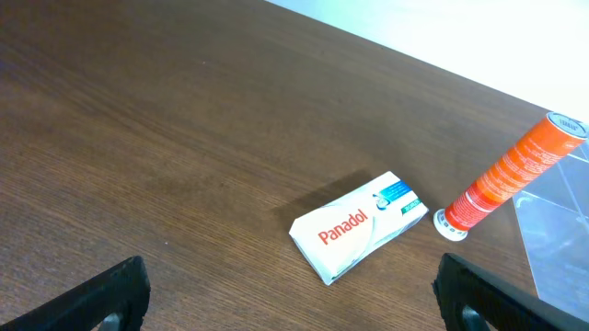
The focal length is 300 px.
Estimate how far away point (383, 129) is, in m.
0.384
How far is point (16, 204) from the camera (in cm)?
21.6
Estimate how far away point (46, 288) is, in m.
0.186
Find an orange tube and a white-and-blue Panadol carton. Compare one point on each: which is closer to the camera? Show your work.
Orange tube: at (557, 134), depth ~ 19.7 cm
White-and-blue Panadol carton: at (338, 233), depth ~ 23.0 cm
Comparison: 19.7 < 23.0
Answer: orange tube
